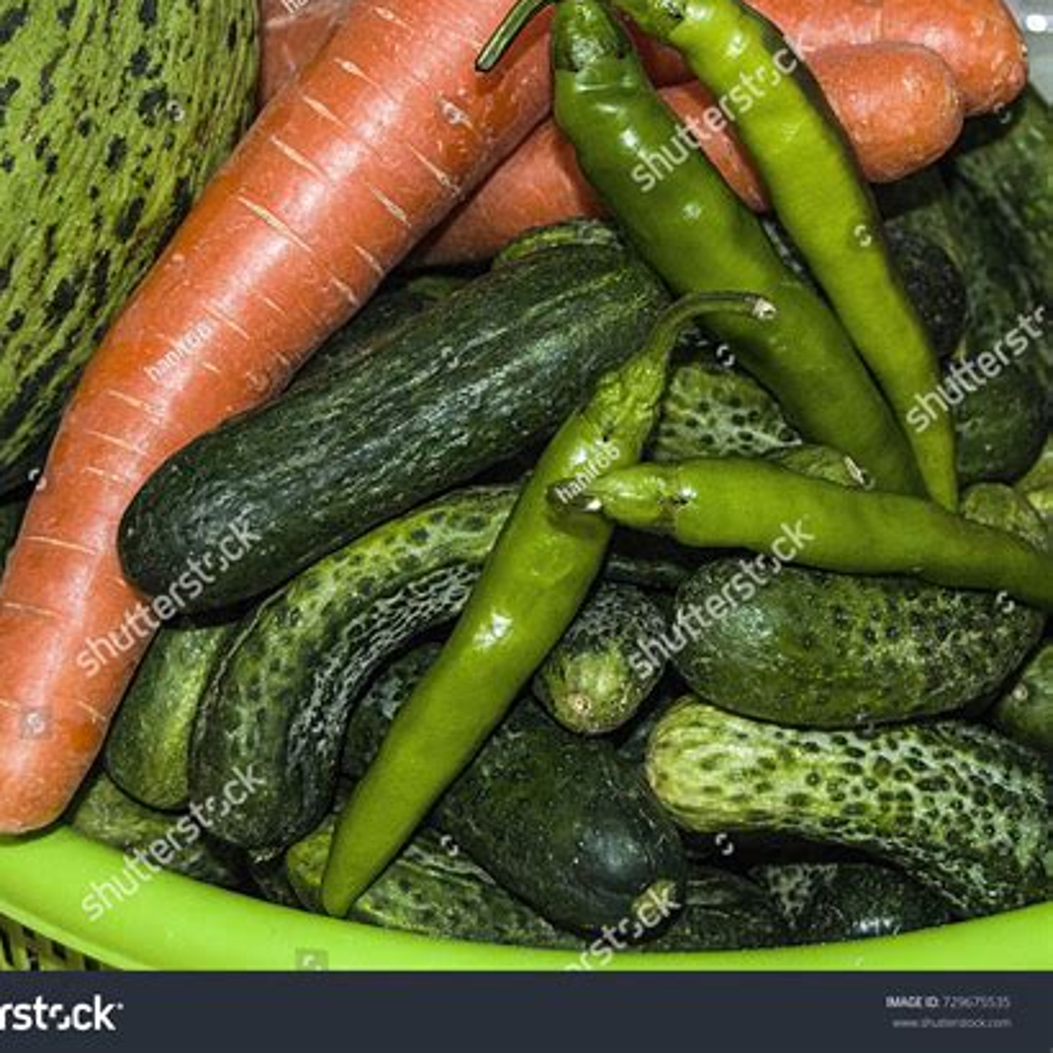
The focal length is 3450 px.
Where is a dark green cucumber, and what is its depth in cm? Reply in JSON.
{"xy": [399, 419], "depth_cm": 64.4}
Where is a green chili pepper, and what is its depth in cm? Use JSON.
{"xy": [704, 222], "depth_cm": 64.4}
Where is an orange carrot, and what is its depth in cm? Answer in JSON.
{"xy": [309, 245], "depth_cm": 68.0}
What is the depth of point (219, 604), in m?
0.654
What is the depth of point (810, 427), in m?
0.664
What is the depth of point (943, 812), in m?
0.641
